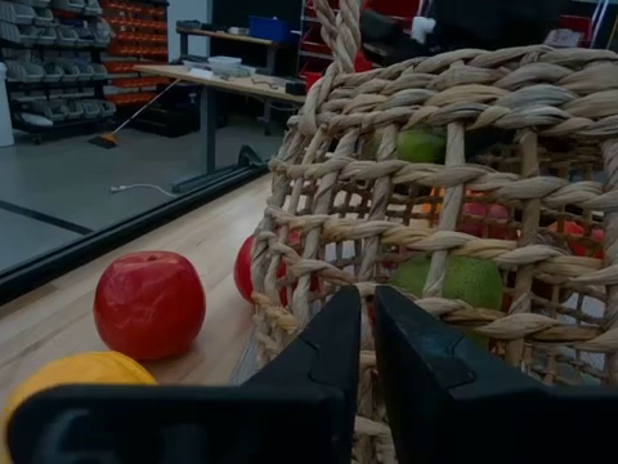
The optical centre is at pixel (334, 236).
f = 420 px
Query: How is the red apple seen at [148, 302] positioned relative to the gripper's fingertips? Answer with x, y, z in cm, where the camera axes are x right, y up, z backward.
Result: (-14.4, -2.8, -18.9)
